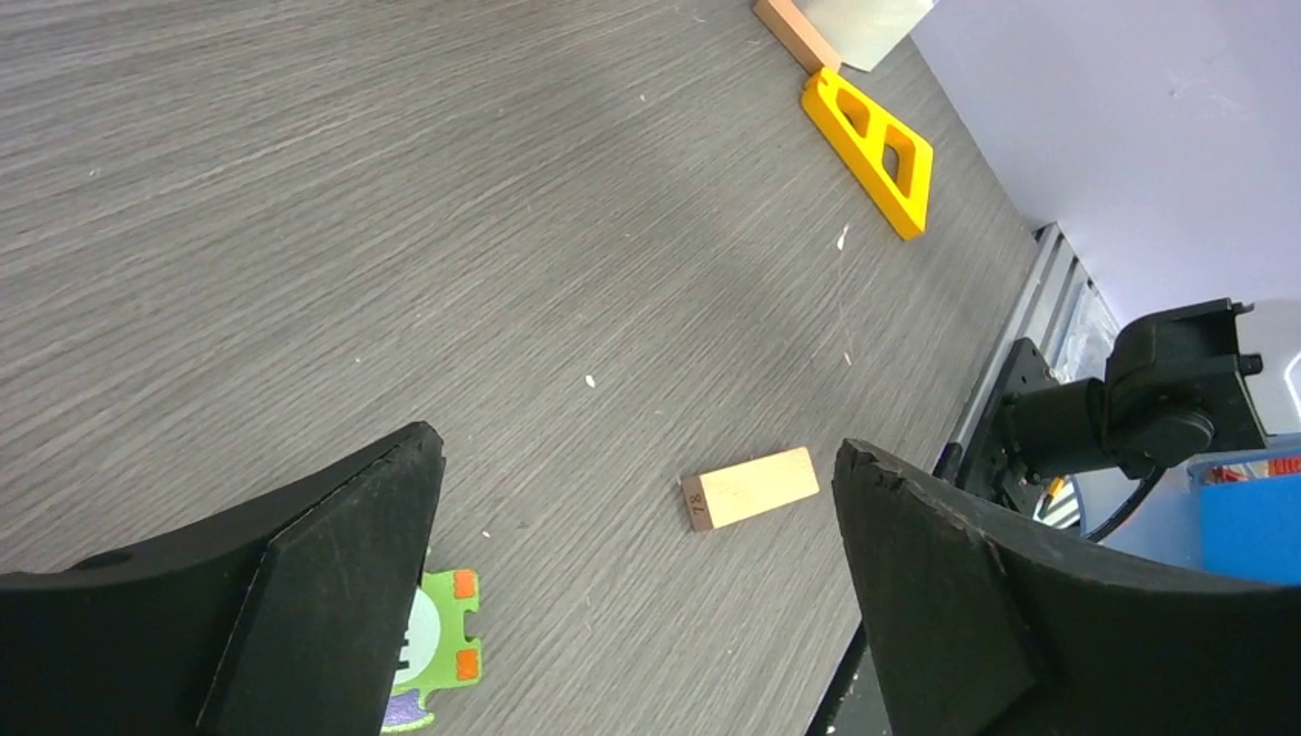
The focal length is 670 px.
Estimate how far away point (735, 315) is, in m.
0.36
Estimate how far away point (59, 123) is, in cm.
20.5
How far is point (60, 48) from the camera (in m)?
0.21
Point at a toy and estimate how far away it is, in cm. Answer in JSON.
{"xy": [441, 655], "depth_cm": 20.7}
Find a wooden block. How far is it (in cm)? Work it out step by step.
Position in the image: (738, 491)
Edge pixels: (744, 464), (757, 512)
Apparent span = √((757 − 744)² + (512 − 464)²) = 50 px
Actual span ≈ 2.3 cm
Depth = focal length × actual span / apparent span = 670 × 2.3 / 50 = 30.8 cm
